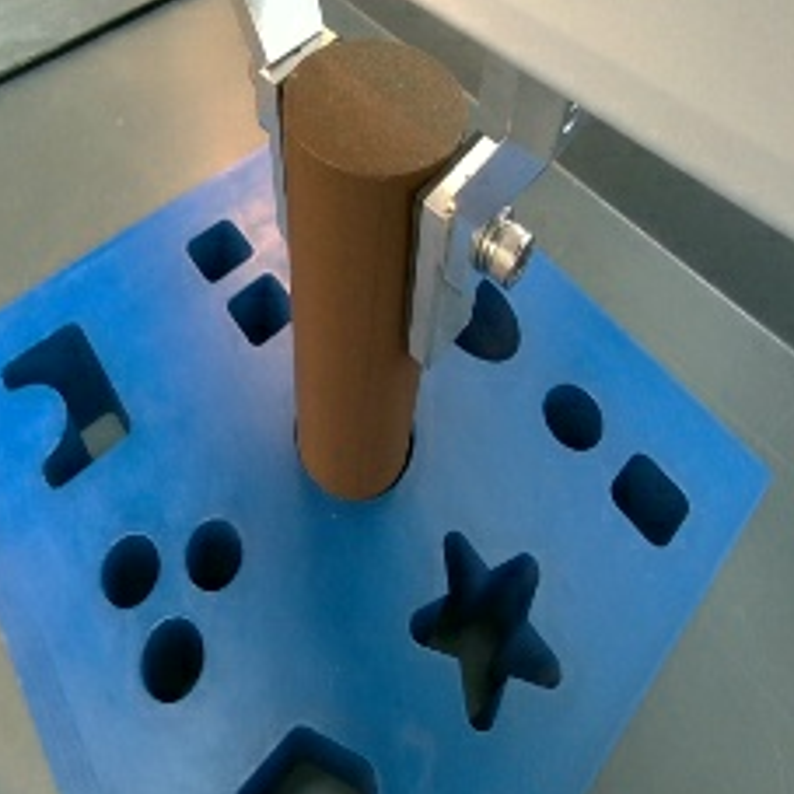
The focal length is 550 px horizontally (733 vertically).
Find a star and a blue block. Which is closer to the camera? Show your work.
Star: pixel (480, 620), depth ≈ 21.2 cm
Blue block: pixel (575, 505), depth ≈ 18.9 cm
Comparison: 18.9 < 21.2
Answer: blue block
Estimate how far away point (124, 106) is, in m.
0.366
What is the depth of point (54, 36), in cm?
38.5
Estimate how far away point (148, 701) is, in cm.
15.7
